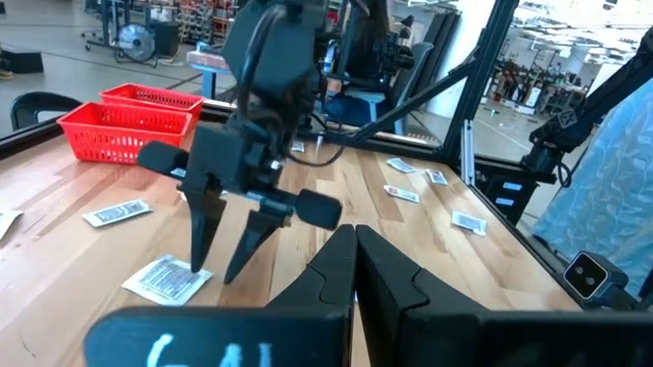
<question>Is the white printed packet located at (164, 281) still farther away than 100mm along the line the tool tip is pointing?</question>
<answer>Yes</answer>
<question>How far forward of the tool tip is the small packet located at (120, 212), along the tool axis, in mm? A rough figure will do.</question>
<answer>248mm</answer>
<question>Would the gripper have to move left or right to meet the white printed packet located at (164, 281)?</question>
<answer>Left</answer>
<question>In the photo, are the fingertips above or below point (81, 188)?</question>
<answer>Below</answer>
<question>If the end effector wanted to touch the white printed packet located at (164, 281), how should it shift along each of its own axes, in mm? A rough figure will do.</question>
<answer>Left 162mm, then down 130mm, then forward 157mm</answer>
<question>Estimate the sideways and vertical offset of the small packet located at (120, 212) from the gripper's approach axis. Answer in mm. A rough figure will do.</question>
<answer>Left 251mm, then down 101mm</answer>
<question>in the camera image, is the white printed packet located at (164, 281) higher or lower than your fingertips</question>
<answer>Lower</answer>
